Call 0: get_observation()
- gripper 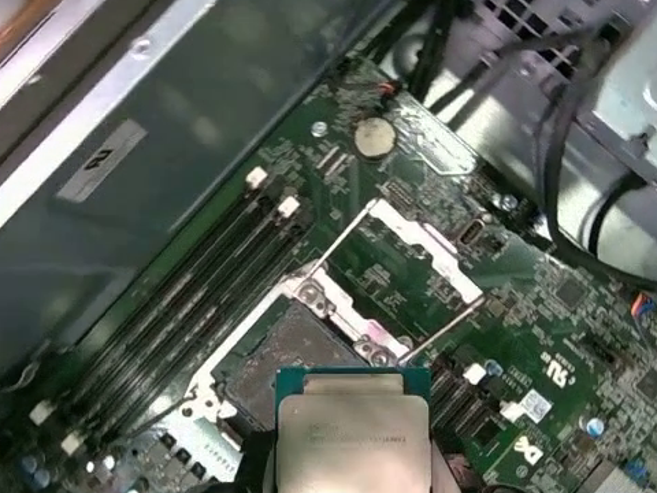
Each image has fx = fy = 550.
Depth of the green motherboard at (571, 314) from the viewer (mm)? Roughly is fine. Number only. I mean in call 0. 267
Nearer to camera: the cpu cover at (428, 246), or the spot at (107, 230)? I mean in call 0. spot at (107, 230)
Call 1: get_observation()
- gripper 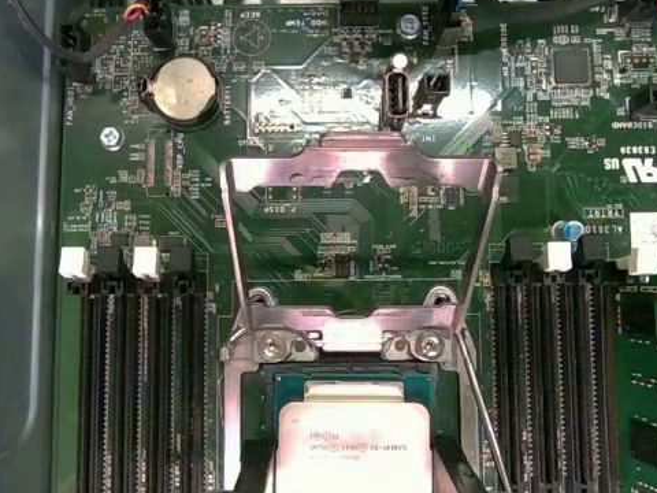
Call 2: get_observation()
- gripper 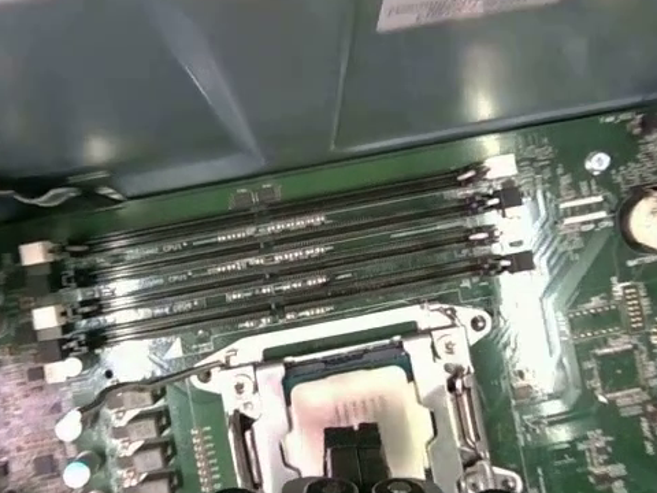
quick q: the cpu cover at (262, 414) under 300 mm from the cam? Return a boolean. true
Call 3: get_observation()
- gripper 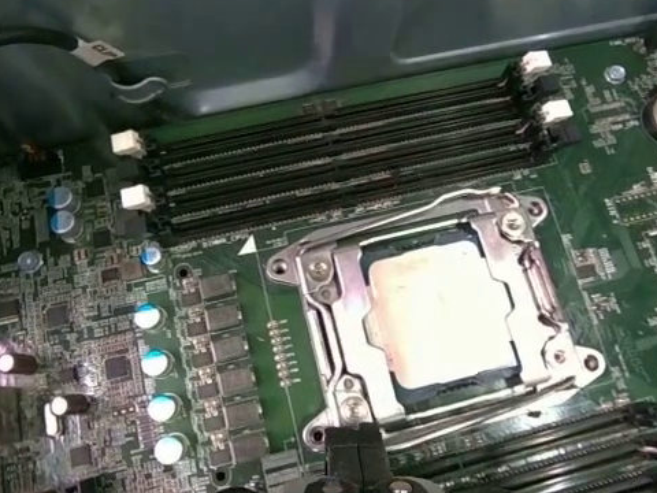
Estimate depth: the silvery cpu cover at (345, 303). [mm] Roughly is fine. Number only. 179
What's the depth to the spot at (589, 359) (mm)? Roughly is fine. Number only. 185
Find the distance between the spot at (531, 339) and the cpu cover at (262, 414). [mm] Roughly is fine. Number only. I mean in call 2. 95
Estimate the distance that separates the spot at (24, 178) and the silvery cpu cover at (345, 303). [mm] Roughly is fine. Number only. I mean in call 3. 122
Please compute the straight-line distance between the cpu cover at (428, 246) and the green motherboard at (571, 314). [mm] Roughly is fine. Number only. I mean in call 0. 77
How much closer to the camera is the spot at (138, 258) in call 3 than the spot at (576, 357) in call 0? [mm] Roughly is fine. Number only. 85
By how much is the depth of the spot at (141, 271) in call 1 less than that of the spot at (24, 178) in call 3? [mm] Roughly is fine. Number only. 41
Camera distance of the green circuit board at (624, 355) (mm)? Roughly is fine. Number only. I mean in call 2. 188
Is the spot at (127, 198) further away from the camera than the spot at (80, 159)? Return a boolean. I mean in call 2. true
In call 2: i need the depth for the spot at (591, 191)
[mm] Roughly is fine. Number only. 189
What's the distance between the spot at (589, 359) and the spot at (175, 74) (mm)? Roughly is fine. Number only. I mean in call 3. 170
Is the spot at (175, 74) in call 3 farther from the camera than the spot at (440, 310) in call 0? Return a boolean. false
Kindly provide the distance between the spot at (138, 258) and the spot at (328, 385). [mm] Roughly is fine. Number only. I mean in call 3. 75
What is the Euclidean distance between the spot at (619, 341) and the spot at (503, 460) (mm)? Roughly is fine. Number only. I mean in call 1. 49
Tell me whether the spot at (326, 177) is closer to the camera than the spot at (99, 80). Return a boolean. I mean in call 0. false
